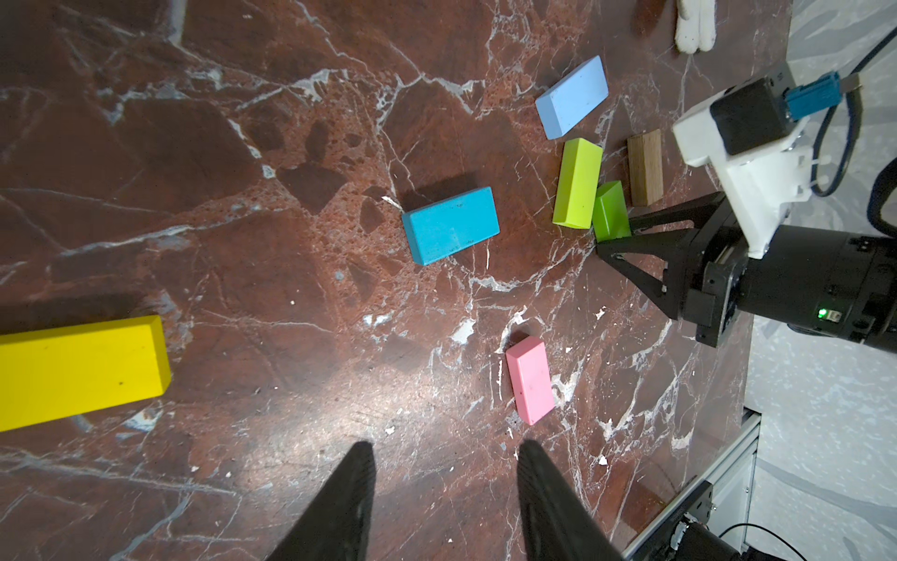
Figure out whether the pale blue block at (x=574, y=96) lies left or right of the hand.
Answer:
Confirmed: right.
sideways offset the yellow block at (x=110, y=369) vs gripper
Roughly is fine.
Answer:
It comes to 13 centimetres left.
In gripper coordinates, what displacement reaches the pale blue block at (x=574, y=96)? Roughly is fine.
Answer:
It's 9 centimetres right, 10 centimetres up and 20 centimetres forward in the gripper's frame.
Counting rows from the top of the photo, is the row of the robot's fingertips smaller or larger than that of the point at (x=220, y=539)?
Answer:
The row number is smaller for the robot's fingertips.
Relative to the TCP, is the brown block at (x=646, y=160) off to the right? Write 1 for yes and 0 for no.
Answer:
1
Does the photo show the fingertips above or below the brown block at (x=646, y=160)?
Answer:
In the photo, the fingertips are below the brown block at (x=646, y=160).
